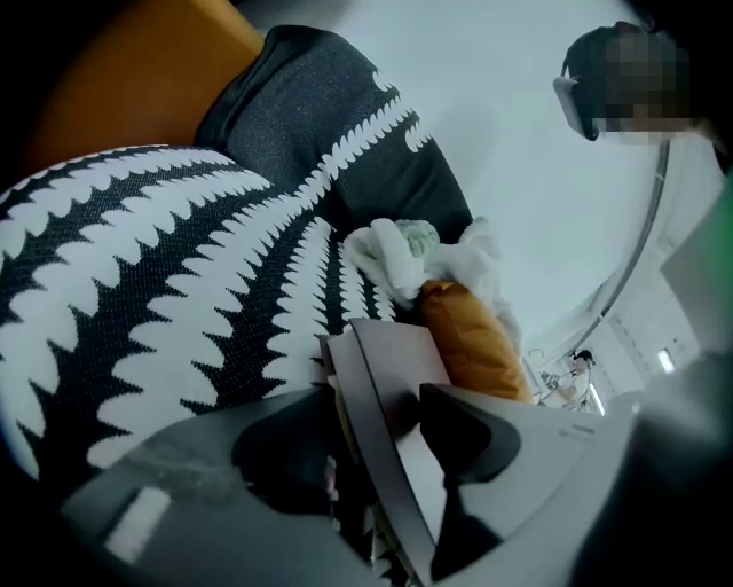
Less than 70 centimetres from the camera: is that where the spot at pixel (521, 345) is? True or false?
true

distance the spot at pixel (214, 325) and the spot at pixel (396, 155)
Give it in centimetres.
35.8

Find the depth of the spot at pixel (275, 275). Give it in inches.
4.9

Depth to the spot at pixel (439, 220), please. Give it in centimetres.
36.0

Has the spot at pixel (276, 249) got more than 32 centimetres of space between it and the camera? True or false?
false

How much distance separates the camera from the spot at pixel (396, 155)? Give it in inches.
10.4

